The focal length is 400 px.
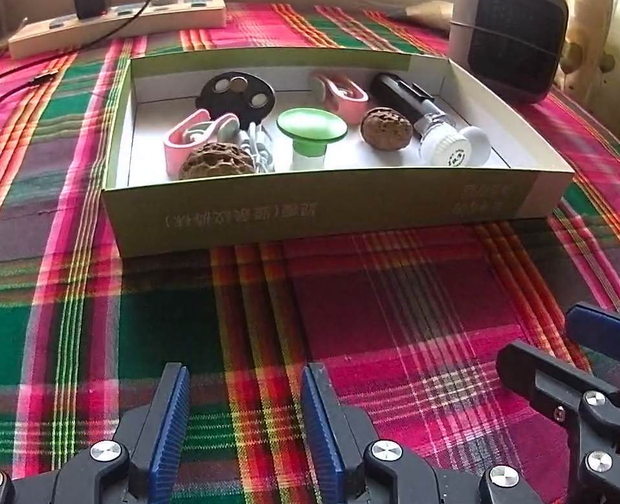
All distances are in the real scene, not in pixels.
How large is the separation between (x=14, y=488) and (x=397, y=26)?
593mm

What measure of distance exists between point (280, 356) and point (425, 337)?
0.186 feet

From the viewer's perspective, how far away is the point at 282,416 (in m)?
0.119

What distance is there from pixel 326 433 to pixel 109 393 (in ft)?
0.249

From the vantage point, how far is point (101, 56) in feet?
1.037

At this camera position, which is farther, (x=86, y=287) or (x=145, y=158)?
(x=145, y=158)

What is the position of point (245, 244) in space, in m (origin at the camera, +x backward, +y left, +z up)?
(-0.164, 0.026, 0.003)

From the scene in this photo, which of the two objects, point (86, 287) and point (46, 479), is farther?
point (86, 287)

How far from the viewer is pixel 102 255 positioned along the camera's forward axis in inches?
5.95

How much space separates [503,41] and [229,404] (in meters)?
0.369

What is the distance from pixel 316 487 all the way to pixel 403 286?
0.088 meters

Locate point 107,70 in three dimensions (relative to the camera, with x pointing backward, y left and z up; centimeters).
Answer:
(-28.6, 16.7, 16.0)

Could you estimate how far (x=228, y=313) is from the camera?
5.60 inches

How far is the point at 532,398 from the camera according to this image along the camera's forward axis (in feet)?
0.367

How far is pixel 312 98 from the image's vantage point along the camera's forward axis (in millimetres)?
263

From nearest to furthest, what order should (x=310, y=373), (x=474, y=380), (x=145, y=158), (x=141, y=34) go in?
(x=310, y=373) → (x=474, y=380) → (x=145, y=158) → (x=141, y=34)

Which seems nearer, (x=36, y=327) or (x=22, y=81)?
(x=36, y=327)

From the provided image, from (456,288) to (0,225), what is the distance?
21.9cm

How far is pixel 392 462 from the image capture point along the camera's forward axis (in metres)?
0.074

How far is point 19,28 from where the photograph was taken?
42.4cm

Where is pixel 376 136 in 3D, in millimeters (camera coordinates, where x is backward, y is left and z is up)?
(-216, -38, 64)

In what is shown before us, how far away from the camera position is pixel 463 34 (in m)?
0.312

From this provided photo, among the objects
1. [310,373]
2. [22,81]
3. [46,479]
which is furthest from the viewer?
[22,81]
